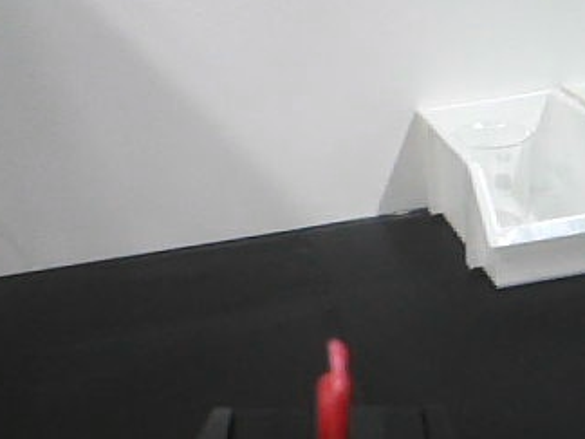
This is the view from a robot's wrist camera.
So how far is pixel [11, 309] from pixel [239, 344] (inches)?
9.9 inches.

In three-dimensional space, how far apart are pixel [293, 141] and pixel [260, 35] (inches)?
4.5 inches.

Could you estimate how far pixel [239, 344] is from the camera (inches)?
29.9 inches.

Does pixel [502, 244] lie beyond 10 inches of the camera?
Yes.

